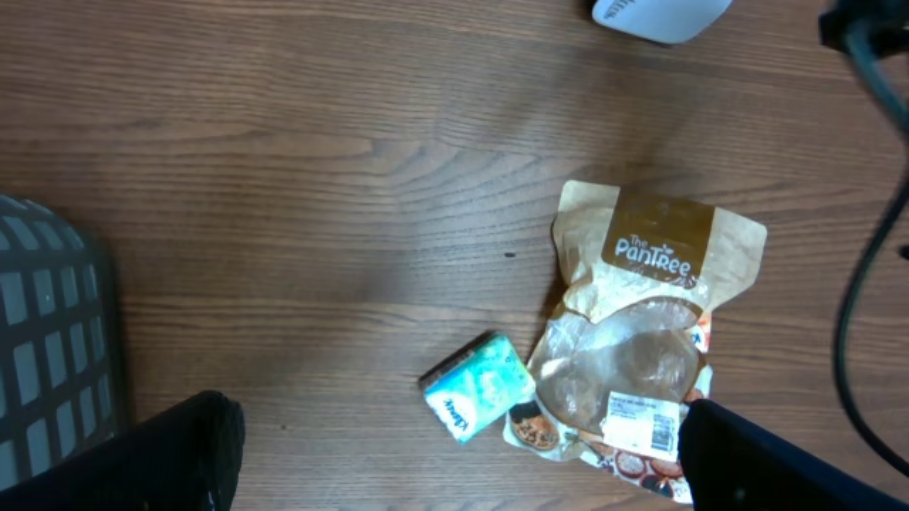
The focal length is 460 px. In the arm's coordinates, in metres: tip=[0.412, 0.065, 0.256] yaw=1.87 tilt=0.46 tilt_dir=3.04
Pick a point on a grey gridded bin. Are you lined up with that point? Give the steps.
Grey gridded bin: pixel (64, 413)
Going straight down, the gripper lands at: (391, 287)
Offset right in the image ≈ -0.170 m
Offset up in the image ≈ -0.052 m
Image right, in the arm's axes = (cos(yaw), sin(yaw)) = (cos(1.87), sin(1.87)) = (-0.295, 0.956)
Image up, in the arm's axes = (-sin(yaw), cos(yaw)) = (-0.956, -0.295)
Move = offset right × image right + offset up × image up = -0.170 × (-0.295, 0.956) + (-0.052) × (-0.956, -0.295) = (0.100, -0.147) m
Goal = tip + move = (0.412, 0.065) + (0.100, -0.147) = (0.512, -0.082) m
Length of the move = √(0.100² + (-0.147)²) = 0.178 m
Lined up (within 0.02 m)? 0.178 ≥ 0.02, so no
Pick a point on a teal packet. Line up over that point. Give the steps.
Teal packet: pixel (480, 381)
Going straight down, the gripper lands at: (391, 287)
Offset right in the image ≈ 0.064 m
Offset up in the image ≈ -0.068 m
Image right, in the arm's axes = (cos(yaw), sin(yaw)) = (cos(1.87), sin(1.87)) = (-0.295, 0.956)
Image up, in the arm's axes = (-sin(yaw), cos(yaw)) = (-0.956, -0.295)
Move = offset right × image right + offset up × image up = 0.064 × (-0.295, 0.956) + (-0.068) × (-0.956, -0.295) = (0.046, 0.081) m
Goal = tip + move = (0.412, 0.065) + (0.046, 0.081) = (0.458, 0.146) m
Length of the move = √(0.046² + 0.081²) = 0.093 m
Lined up before moving (within 0.02 m)? 0.093 ≥ 0.02, so no
